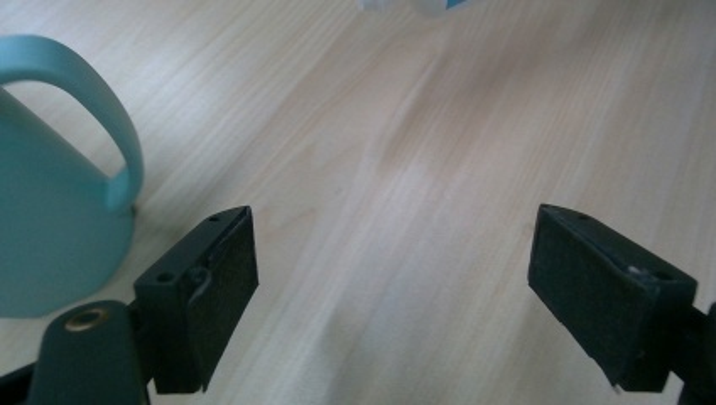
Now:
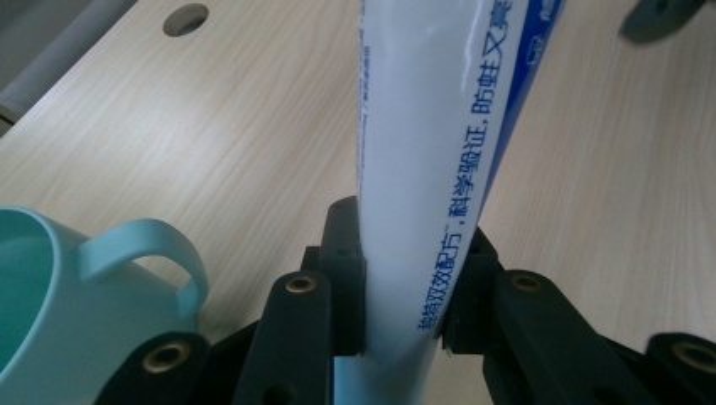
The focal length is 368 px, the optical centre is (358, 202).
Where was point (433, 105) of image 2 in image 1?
out of view
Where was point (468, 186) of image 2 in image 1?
moved
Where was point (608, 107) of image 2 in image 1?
[661, 23]
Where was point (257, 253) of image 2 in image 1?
[218, 155]
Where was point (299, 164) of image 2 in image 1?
[282, 63]
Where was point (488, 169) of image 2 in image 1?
moved
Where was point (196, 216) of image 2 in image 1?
[155, 112]
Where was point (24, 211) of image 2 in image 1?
out of view
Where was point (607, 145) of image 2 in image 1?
[654, 65]
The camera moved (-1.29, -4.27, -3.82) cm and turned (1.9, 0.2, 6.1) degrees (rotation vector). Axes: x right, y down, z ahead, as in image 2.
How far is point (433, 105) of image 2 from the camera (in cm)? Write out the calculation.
In image 1: out of view, so can't triangulate
Depth by eye ≈ 5.6 cm
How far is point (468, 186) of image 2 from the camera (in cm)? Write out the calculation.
In image 1: it moved, so can't triangulate
Depth by eye ≈ 6.4 cm
